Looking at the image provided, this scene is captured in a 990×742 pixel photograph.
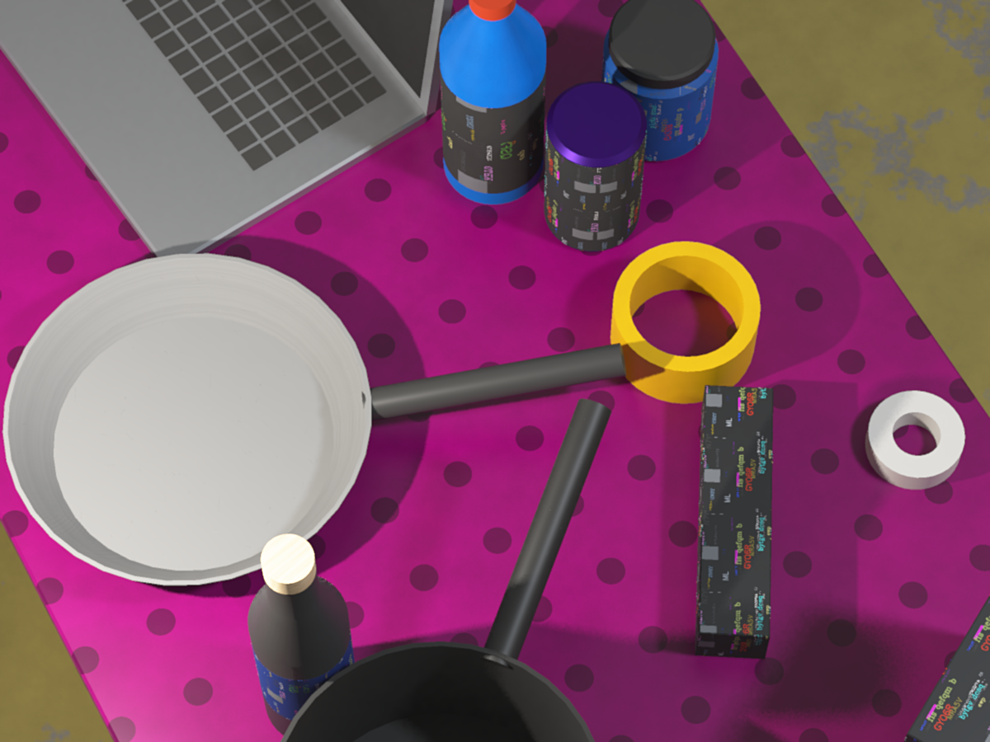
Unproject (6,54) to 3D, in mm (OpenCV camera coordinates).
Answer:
(-348, -225, 2037)

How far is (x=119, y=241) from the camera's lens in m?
1.975

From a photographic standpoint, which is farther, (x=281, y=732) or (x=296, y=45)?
(x=296, y=45)

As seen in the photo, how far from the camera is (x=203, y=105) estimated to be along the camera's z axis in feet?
6.592

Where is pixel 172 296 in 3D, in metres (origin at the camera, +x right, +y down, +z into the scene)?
(-0.217, -0.050, 1.933)

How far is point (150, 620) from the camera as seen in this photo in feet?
6.069

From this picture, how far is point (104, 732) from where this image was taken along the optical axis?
8.736 ft

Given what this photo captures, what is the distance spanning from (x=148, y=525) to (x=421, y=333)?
227 mm

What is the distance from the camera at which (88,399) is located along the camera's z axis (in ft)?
6.288

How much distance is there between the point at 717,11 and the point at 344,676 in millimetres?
1458

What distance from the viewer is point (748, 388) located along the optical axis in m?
1.878

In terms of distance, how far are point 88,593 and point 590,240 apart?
16.28 inches

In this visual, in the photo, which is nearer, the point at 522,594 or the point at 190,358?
the point at 522,594

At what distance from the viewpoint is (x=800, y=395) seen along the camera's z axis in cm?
192.1

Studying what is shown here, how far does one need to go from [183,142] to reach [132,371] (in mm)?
177

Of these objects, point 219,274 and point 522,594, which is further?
point 219,274

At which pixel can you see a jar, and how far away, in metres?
(665, 69), 1.910 metres

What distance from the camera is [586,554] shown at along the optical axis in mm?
1870
